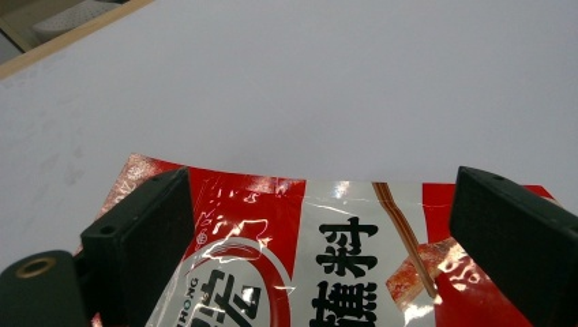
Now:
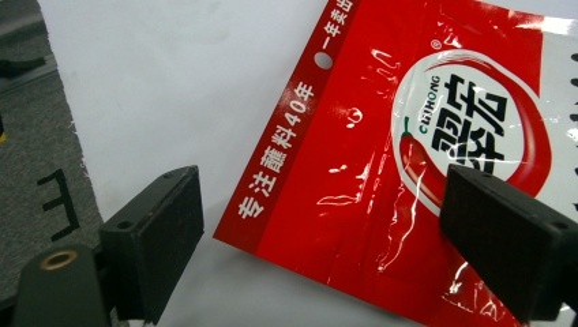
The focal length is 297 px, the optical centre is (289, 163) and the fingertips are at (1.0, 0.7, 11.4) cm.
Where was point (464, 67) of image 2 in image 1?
[226, 258]
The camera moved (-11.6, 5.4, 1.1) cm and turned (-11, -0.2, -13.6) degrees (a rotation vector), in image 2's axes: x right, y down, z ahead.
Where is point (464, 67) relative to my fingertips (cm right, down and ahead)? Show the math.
Match in image 1: (226, 258)
Lens distortion: small
Without the rotation = (226, 258) rotated by (11, 0.2, 13.6) degrees = (216, 182)
Shift in x = 216 - 464 = -248 px
Pixels from centre = 216 - 289 = -73 px
Depth = (focal length * move right - pixels from centre * move ahead) / shift = (297 * (-11.6) - (-73) * 1.1) / (-248) = (-3445.2 - (-80.3)) / (-248) = -3364.9 / (-248) = 13.6 cm
Right of the camera = (x - centre x) * depth / focal length = (464 - 289) * 13.6 / 297 = 8.0 cm
Down from the camera = (y - centre y) * depth / focal length = (67 - 163) * 13.6 / 297 = -4.4 cm
From the fingertips = (right, down, depth) - fingertips = (8.0, -4.4, 13.6) - (1.0, 0.7, 11.4) = (7.0, -5.1, 2.2) cm
Between the fingers? no
